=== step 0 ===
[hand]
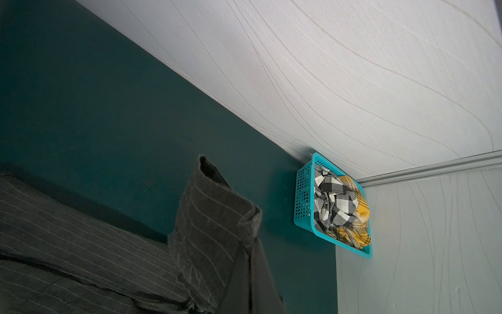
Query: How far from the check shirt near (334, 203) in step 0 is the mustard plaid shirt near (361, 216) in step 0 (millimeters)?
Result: 133mm
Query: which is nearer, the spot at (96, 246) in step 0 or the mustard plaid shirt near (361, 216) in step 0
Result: the spot at (96, 246) in step 0
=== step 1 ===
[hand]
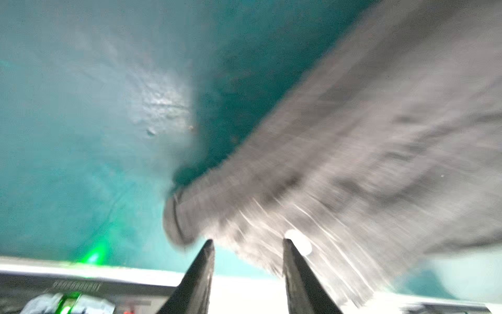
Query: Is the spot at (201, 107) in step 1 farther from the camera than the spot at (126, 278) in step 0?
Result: no
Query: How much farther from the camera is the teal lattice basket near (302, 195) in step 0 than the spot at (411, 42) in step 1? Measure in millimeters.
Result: 538mm
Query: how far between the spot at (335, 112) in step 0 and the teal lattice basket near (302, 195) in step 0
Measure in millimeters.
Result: 271mm
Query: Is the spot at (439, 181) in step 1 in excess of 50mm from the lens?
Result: yes
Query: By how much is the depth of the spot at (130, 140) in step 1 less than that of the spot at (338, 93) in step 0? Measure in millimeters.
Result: 370mm
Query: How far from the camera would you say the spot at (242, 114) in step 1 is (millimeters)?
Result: 82mm
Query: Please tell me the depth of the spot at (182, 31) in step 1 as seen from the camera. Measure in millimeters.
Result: 62mm
